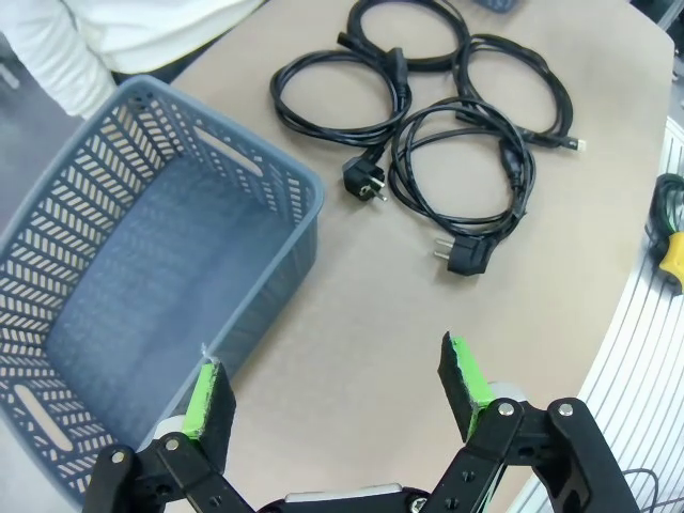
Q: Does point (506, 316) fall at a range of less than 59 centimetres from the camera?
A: yes
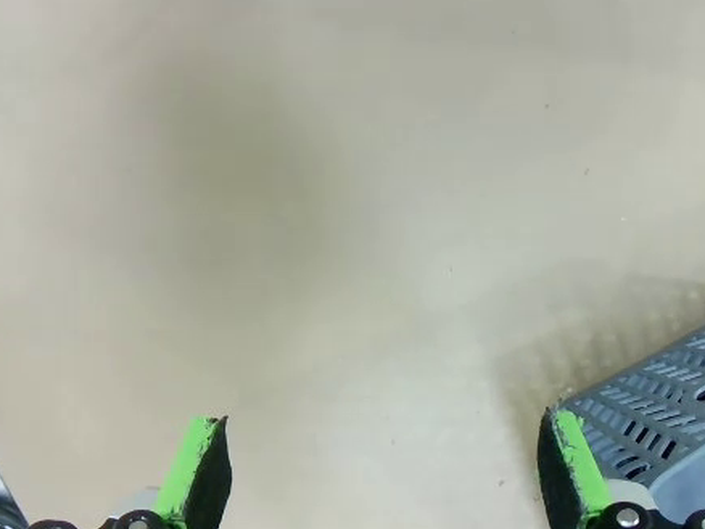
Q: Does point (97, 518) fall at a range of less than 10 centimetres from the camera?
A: no
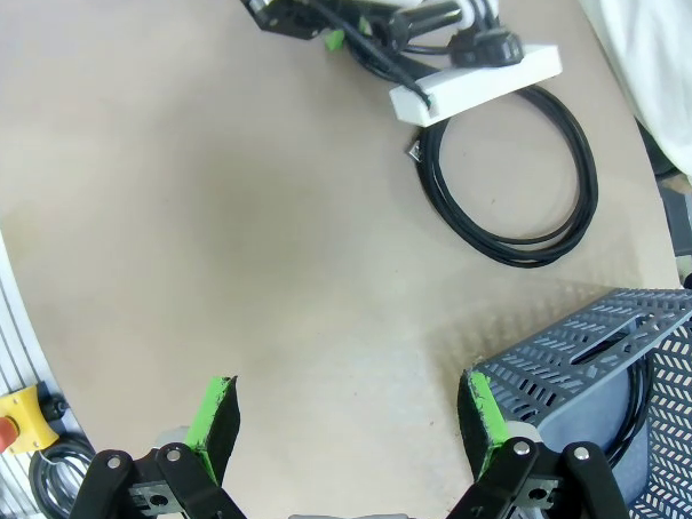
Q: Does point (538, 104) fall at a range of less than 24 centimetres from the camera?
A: no
